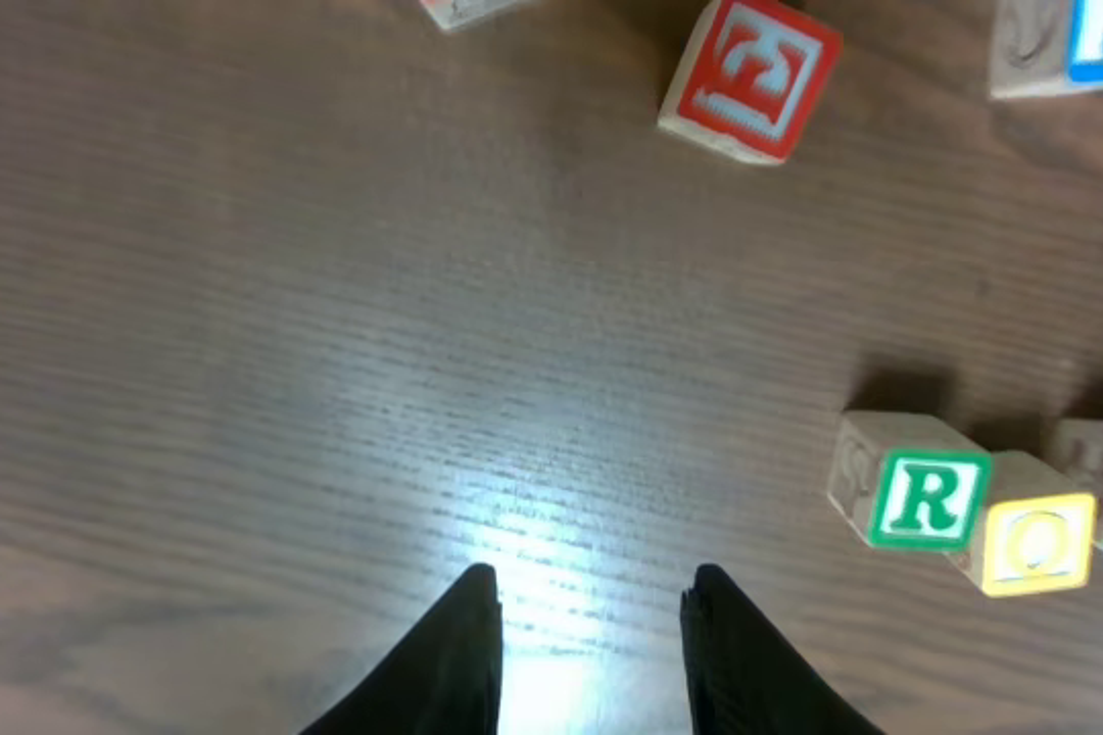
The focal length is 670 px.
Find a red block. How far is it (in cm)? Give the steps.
Pixel: (760, 50)
Endpoints: (688, 50), (813, 106)
Size in pixels = √((813 - 688)² + (106 - 50)²) = 137 px
Real size ≈ 3.1 cm
Distance from the camera = focal length · real size / size in pixels = 670 · 3.1 / 137 = 15.2 cm
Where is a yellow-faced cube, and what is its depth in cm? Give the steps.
Pixel: (1028, 554)
Endpoints: (1010, 595), (1057, 475)
Size in pixels = √((1057 - 1010)² + (595 - 475)²) = 129 px
Real size ≈ 3.7 cm
Distance from the camera = focal length · real size / size in pixels = 670 · 3.7 / 129 = 19.2 cm
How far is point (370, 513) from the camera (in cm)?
20.7
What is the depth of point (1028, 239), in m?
0.191
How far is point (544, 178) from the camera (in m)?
0.181
